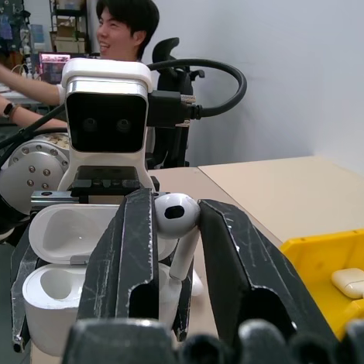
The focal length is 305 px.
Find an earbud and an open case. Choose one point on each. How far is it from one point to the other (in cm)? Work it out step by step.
Earbud: at (177, 214), depth ~ 9.6 cm
Open case: at (69, 291), depth ~ 11.6 cm
Offset across the image ~ 5.1 cm
Depth offset = 11.6 - 9.6 = 2.0 cm
Total distance = sqrt(offset across the image**2 + depth offset**2) = sqrt(5.1**2 + 2.0**2) = 5.5 cm
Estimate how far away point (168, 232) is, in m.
0.10
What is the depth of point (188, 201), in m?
0.10
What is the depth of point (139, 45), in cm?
96.1
